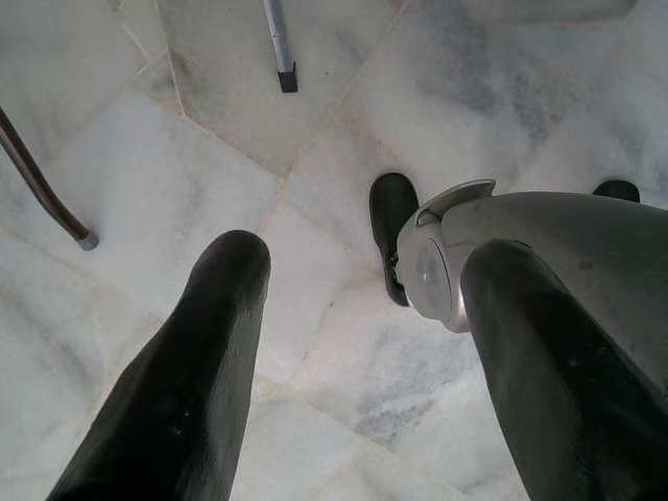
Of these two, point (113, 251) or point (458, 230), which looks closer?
point (458, 230)

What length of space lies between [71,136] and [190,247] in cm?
22.8

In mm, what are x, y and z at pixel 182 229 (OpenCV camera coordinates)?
(-221, -32, 608)

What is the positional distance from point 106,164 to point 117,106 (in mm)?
81

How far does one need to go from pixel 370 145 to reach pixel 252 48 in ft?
0.67

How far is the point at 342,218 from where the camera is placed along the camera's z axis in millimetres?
596

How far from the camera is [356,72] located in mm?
561

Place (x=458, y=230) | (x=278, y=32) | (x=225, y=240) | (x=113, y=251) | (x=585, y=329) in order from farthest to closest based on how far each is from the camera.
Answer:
(x=113, y=251) > (x=278, y=32) > (x=458, y=230) > (x=225, y=240) > (x=585, y=329)

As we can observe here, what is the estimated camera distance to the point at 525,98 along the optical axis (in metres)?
0.56

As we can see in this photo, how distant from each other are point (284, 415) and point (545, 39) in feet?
2.14

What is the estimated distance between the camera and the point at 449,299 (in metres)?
0.28

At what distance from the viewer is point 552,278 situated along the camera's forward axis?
8.4 centimetres

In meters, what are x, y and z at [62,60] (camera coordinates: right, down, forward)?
(-0.374, -0.263, 0.573)

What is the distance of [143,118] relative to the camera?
22.95 inches

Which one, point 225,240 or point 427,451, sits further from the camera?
point 427,451

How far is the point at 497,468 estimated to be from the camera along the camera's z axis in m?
0.67

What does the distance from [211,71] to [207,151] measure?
0.352 feet

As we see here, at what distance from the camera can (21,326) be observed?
0.64m

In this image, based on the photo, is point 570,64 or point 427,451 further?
point 427,451

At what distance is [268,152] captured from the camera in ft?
1.92

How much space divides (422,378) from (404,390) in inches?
1.33

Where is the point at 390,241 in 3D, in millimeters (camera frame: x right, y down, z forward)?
(78, -14, 579)

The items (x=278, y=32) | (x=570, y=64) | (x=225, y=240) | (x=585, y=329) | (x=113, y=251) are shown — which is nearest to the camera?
(x=585, y=329)
